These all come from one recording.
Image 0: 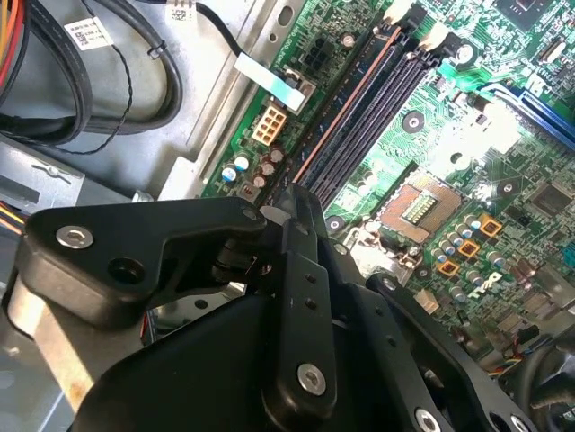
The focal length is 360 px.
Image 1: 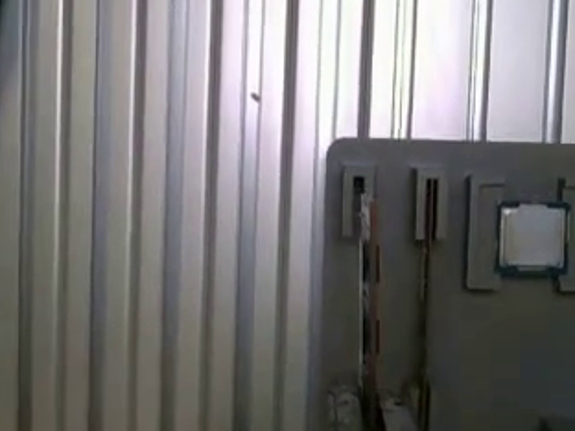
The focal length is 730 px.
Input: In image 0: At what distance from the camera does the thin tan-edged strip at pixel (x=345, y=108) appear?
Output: 153 mm
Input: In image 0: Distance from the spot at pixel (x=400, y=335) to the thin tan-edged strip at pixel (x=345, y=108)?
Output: 101 mm
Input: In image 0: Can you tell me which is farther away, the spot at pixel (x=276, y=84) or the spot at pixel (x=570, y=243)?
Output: The spot at pixel (x=570, y=243)
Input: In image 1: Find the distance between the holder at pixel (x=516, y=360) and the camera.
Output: 372 mm
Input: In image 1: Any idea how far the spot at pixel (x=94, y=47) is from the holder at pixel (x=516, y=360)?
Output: 274 mm
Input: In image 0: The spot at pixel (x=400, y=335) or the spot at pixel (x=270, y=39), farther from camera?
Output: The spot at pixel (x=270, y=39)
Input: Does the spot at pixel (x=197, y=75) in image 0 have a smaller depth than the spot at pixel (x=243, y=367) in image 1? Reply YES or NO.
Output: YES
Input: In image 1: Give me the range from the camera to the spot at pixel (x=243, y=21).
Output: 379 mm
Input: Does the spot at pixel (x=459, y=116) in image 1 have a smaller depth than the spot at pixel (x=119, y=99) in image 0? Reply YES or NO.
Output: NO
